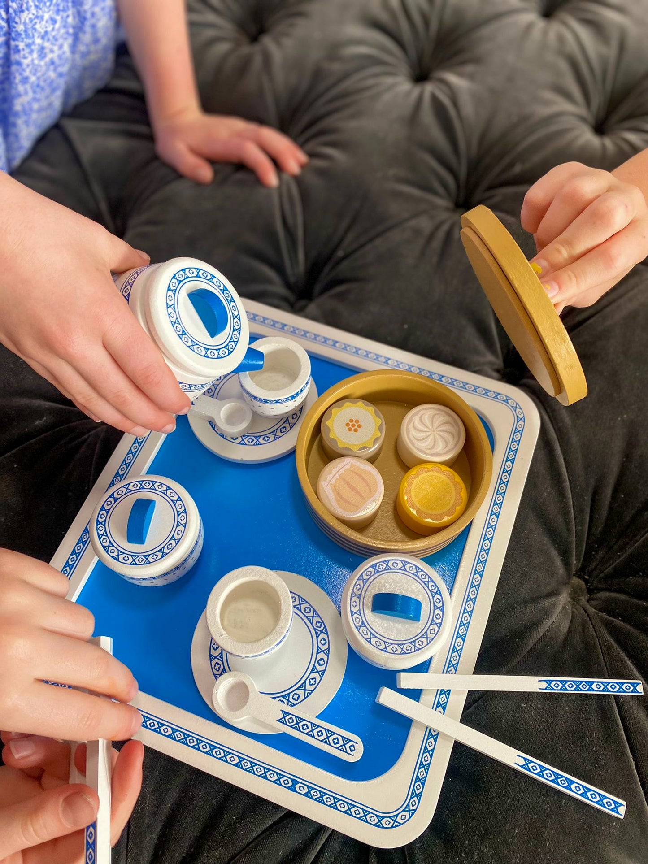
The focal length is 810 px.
Is the teacup saucer near column 286, row 664's width bigger than 40 millimeters? Yes or no? -> yes
Before I go further, how long is the gold steamer lid near column 522, row 305? Give it in mm. -> 99
From this photo, how wide is the blue serving tray near column 290, row 545? Give it in mm. -> 251
